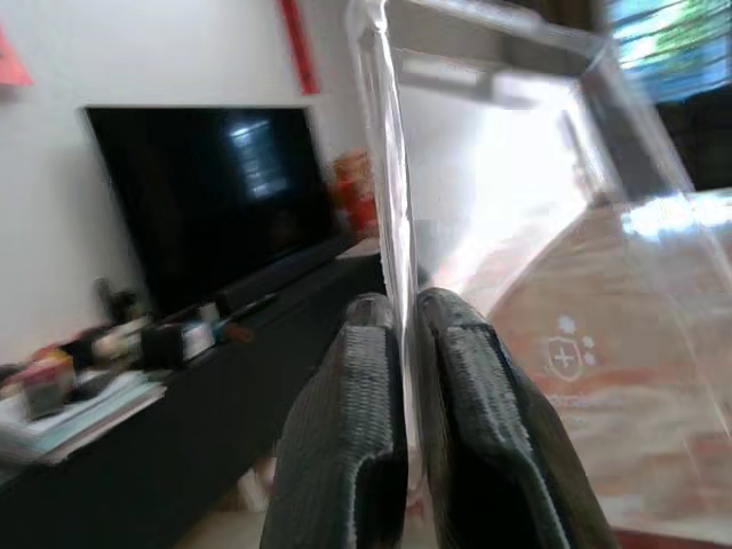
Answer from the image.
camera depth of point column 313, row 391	6.7 cm.
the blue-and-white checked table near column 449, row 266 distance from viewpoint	No blue-and-white checked table in view.
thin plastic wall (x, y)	column 502, row 193
